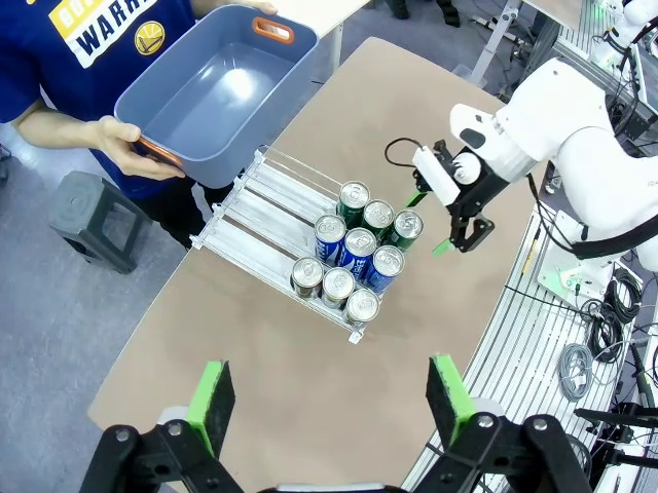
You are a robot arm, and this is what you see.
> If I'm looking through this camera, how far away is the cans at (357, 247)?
Roughly 546mm.
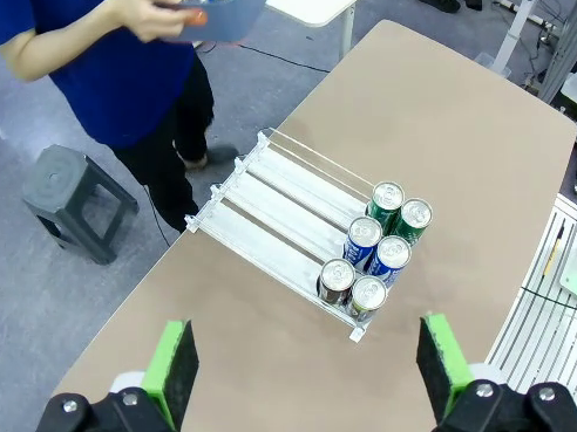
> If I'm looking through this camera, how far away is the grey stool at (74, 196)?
Roughly 1406mm.
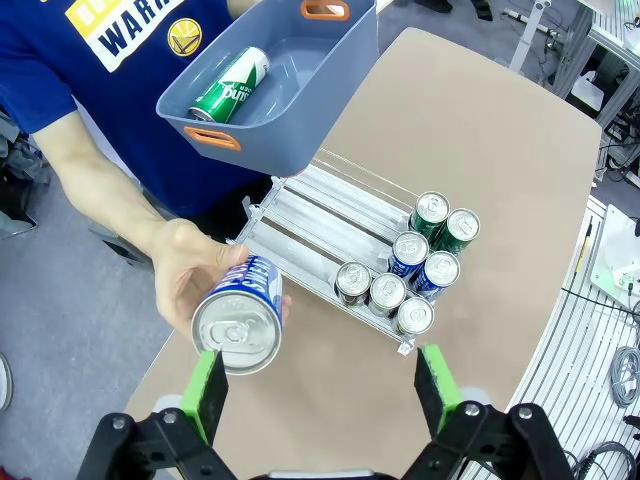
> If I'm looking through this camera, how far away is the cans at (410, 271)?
Roughly 521mm.
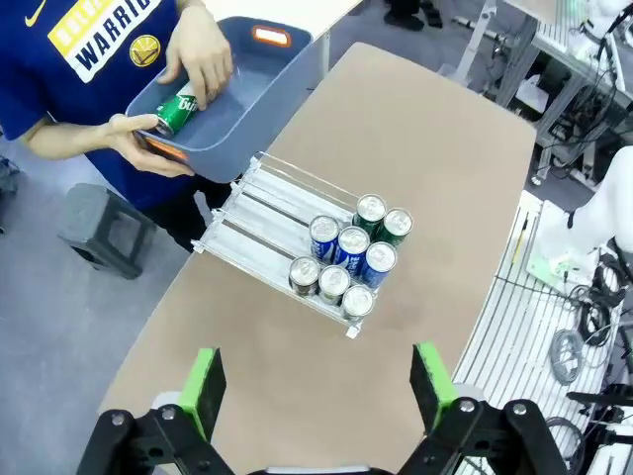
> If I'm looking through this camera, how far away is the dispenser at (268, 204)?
Roughly 759mm.
